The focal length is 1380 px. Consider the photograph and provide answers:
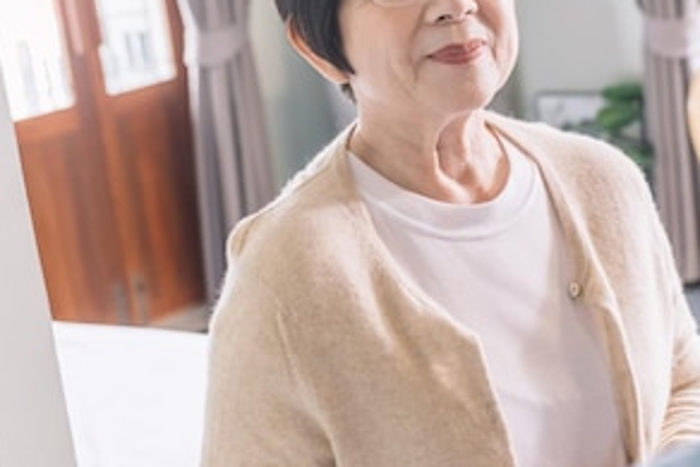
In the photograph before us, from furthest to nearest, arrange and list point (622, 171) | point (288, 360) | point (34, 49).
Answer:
point (34, 49), point (622, 171), point (288, 360)

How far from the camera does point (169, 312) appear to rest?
4.69 meters

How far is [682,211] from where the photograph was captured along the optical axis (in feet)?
14.5

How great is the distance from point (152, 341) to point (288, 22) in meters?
1.61

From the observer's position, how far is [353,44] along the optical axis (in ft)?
3.79

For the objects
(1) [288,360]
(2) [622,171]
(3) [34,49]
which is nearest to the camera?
(1) [288,360]

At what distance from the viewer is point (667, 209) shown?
446 cm

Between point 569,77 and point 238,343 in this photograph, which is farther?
point 569,77

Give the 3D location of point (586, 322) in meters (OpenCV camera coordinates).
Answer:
(0.20, 0.08, 1.17)

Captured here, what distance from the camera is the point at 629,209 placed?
1241mm

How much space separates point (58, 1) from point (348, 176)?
3288 millimetres

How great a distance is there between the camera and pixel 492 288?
1.15 metres

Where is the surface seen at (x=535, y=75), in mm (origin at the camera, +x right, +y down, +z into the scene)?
(672, -573, 4940)

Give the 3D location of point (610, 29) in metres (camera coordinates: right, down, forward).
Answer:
(0.90, -0.70, 4.68)

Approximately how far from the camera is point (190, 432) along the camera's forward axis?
229 cm

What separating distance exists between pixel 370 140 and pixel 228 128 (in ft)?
11.2

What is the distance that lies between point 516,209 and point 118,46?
3.48 metres

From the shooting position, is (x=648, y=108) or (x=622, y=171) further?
(x=648, y=108)

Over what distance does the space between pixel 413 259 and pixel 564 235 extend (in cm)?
15

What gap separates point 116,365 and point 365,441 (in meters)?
1.64

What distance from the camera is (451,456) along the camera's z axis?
3.48ft

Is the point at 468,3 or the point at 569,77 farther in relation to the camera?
the point at 569,77

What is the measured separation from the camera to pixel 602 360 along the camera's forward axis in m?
1.16
